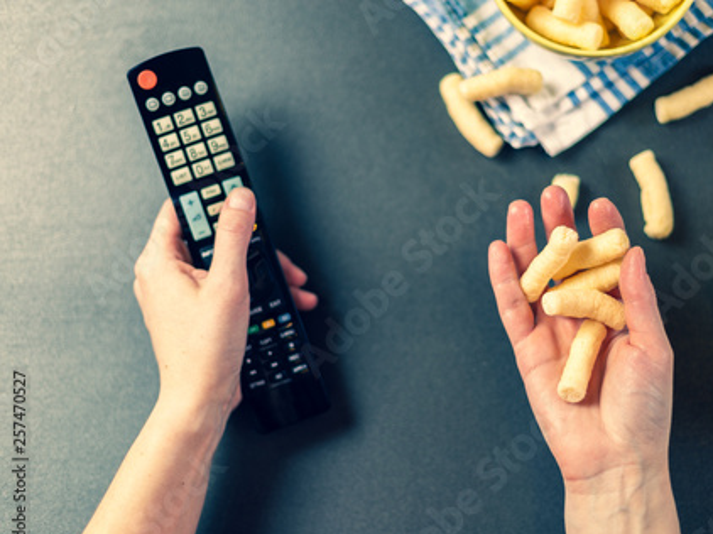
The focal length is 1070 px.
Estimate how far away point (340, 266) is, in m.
0.647
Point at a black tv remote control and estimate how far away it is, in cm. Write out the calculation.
Location: (198, 210)
Edges: (161, 54), (299, 419)
Size in the image = √((299 - 161)² + (419 - 54)²) = 390 px
Physical size ≈ 22.3 cm
Depth = focal length × physical size / size in the image = 1070 × 22.3 / 390 = 61.2 cm
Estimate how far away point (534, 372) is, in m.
0.607
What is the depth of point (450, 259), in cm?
64.2
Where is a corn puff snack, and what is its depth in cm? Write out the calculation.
Location: (653, 195)
Edges: (642, 152), (664, 237)
Size in the image = √((664 - 642)² + (237 - 152)²) = 88 px
Physical size ≈ 5.1 cm
Depth = focal length × physical size / size in the image = 1070 × 5.1 / 88 = 62.0 cm
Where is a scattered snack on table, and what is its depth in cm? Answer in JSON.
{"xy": [698, 93], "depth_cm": 62.4}
